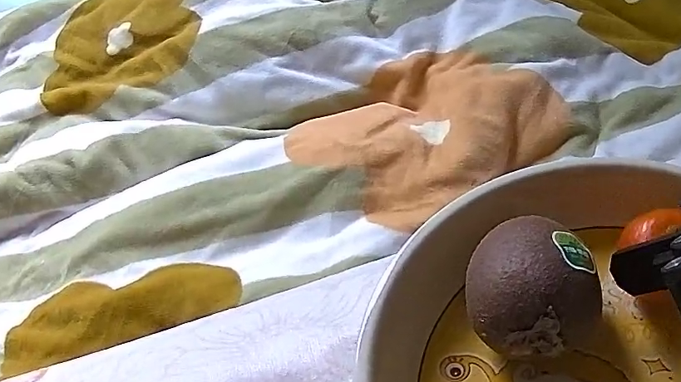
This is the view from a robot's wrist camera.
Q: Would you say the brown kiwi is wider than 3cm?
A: Yep
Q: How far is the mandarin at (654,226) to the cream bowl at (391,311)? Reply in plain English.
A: I'd say 10.4cm.
